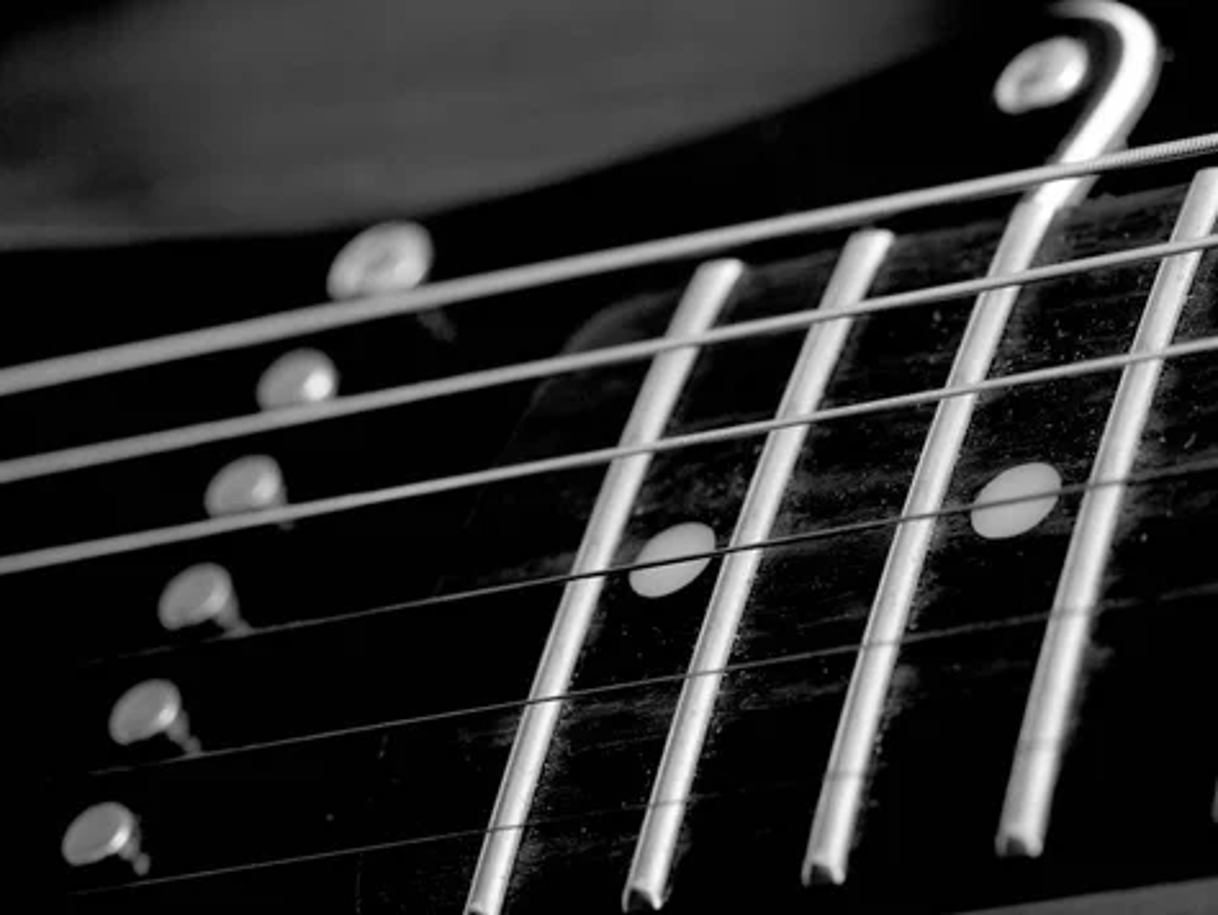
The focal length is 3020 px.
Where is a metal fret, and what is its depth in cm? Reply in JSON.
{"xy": [1101, 533], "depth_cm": 19.9}
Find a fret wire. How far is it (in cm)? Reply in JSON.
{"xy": [916, 551], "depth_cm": 20.8}
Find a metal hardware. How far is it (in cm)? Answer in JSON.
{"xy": [381, 260], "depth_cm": 26.4}
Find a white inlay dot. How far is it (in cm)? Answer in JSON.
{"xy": [1016, 502], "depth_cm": 20.5}
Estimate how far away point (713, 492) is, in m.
0.226
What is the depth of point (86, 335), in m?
0.267
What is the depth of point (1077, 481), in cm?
20.4
